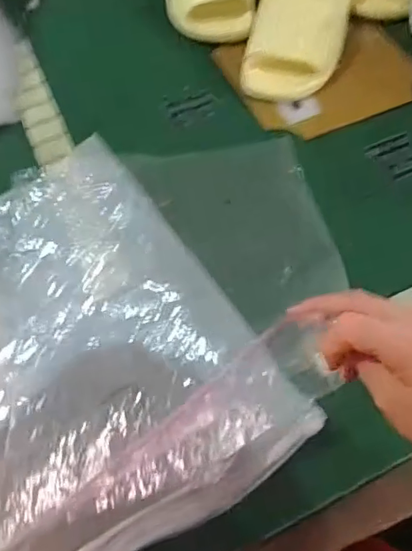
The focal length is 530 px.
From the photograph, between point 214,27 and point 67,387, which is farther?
point 214,27

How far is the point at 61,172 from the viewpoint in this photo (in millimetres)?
563

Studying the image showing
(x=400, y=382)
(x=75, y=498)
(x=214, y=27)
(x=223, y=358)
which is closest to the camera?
(x=400, y=382)

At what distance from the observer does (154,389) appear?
43.1 centimetres

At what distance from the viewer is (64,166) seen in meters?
0.57

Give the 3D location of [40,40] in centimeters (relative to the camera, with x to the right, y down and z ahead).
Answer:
(-21.7, -30.8, 69.5)

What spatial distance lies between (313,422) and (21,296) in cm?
29.2

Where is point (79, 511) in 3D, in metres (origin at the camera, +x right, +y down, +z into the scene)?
(-0.089, 0.167, 0.382)

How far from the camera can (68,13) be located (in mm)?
723

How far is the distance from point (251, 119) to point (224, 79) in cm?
7.1

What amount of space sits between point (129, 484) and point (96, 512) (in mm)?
29

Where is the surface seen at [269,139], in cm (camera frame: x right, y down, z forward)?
(7.2, -15.5, 59.4)

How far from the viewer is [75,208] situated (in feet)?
1.76

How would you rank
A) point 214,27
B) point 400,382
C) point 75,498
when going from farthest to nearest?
point 214,27
point 75,498
point 400,382

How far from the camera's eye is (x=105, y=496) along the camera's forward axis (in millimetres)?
389

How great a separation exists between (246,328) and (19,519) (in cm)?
21.4

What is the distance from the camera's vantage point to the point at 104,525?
0.39 m

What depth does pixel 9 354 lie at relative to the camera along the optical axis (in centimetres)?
48.0

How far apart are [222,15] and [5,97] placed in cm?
28.5

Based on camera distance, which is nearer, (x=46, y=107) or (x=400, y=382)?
(x=400, y=382)

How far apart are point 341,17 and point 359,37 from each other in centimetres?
6.8

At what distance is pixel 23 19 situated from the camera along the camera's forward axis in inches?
28.25
